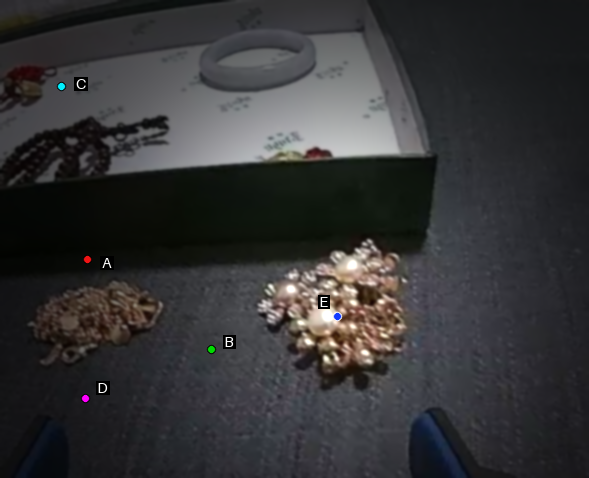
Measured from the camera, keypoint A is 20.7 cm away.
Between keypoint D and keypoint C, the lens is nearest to keypoint D.
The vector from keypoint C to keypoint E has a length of 27.2 cm.
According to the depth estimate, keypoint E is 16.1 cm from the camera.
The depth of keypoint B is 17.1 cm.
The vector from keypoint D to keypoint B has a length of 4.3 cm.
